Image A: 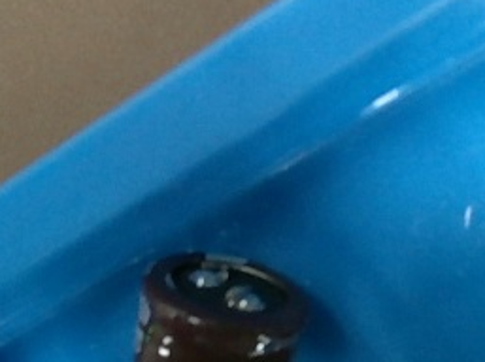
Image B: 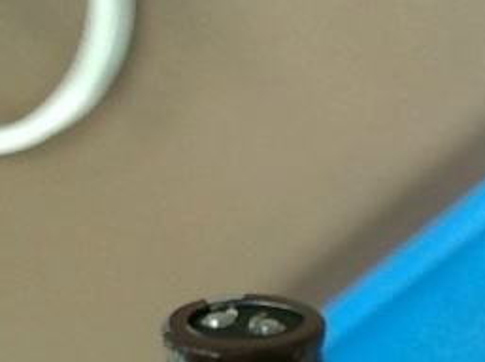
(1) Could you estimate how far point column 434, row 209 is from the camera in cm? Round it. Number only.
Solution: 35
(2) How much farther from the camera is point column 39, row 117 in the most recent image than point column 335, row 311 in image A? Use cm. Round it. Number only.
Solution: 22
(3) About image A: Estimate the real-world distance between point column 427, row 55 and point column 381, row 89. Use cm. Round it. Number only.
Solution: 1
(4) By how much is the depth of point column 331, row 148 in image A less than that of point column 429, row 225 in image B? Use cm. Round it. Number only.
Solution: 22
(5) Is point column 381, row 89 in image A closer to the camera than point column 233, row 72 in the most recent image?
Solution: Yep
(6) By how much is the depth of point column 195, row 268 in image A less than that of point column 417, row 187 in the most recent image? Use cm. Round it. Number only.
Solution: 22
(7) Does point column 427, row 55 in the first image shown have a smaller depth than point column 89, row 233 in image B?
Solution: Yep
